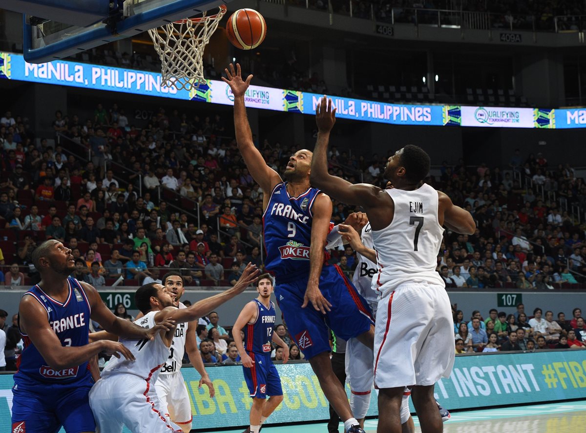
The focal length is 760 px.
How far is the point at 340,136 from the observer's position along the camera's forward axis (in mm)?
29703

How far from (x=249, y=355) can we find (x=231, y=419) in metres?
1.15

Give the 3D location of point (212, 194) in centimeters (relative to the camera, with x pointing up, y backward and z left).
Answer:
(56, -1978, 209)

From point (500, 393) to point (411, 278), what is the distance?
8.24 metres

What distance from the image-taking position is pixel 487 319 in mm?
18500

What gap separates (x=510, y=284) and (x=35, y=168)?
12.0 m

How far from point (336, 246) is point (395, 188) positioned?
4.37ft

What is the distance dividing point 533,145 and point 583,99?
8.56ft

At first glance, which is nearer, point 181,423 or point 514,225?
point 181,423

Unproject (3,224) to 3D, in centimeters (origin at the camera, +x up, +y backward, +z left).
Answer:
(-15, -1508, 570)

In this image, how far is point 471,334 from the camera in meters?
15.9

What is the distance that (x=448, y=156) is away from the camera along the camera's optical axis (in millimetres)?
31031

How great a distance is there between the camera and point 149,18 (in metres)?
6.15

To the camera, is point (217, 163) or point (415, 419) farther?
point (217, 163)

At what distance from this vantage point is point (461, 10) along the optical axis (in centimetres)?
2947

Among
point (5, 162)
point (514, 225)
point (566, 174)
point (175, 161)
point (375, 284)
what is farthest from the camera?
point (566, 174)

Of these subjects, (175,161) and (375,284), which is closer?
(375,284)

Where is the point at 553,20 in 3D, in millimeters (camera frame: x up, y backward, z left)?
(7765, -30297, -10299)

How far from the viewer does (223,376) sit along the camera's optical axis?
10.5m

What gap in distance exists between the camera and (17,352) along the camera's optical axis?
36.9 feet

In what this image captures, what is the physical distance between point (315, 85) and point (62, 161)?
11.0 meters

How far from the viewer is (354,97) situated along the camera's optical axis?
27094 mm

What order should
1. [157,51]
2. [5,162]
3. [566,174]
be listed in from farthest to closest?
[566,174]
[5,162]
[157,51]
